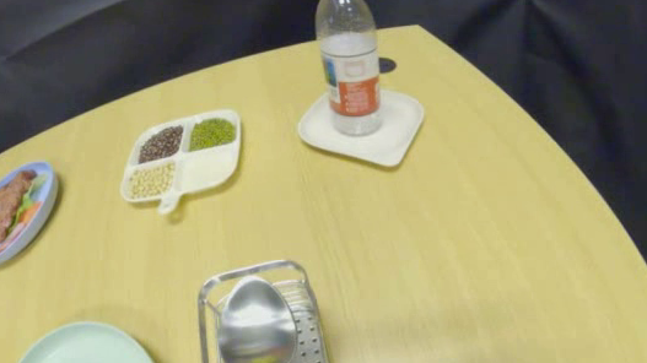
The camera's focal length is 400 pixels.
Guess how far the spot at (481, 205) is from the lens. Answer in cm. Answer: 37.8 centimetres, roughly.
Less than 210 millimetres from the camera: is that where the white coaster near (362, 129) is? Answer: Nope.
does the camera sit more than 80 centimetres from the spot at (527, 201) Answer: Nope.
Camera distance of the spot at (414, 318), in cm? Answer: The depth is 29.8 centimetres.
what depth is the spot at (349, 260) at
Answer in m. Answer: Around 0.347 metres.
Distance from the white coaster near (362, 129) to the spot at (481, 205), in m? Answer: Roughly 0.166 metres.
